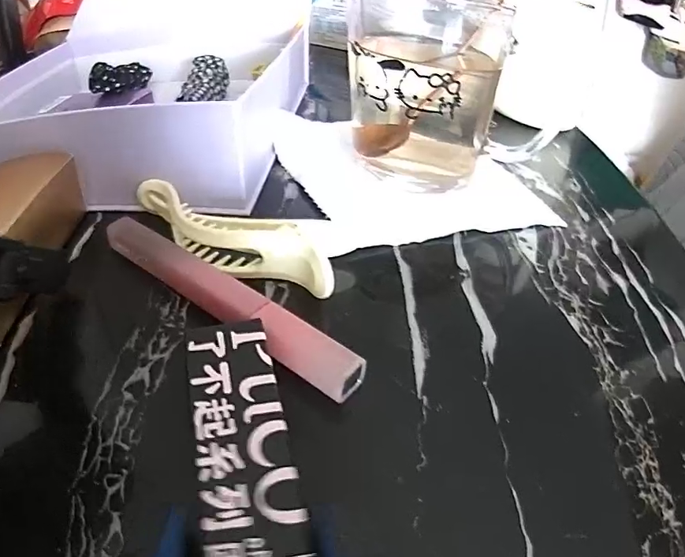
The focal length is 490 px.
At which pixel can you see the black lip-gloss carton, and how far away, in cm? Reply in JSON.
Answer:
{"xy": [253, 517], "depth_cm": 10.5}

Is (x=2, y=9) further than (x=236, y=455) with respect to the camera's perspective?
Yes

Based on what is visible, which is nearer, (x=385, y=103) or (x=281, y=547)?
(x=281, y=547)

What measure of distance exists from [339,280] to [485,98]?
122 millimetres

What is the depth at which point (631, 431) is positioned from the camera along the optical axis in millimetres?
155

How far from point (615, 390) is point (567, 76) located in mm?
276

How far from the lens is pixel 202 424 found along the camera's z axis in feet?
0.403

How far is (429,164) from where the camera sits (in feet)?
0.809

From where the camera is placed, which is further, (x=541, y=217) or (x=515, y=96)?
(x=515, y=96)

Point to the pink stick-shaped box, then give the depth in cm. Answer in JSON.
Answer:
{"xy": [237, 308], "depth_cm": 16.6}

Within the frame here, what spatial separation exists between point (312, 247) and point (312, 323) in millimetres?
28

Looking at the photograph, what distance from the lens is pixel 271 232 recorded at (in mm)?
187

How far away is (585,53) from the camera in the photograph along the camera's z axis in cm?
32.4

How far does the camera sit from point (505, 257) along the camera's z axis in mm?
225

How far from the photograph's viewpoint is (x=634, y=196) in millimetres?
317

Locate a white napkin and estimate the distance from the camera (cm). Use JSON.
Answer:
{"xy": [418, 206], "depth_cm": 24.7}

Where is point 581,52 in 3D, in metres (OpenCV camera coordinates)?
(0.194, -0.186, 0.323)

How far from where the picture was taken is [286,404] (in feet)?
0.493

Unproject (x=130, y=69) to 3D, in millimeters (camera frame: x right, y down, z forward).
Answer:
(-163, -183, 351)

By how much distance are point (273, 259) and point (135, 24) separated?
12.95 inches
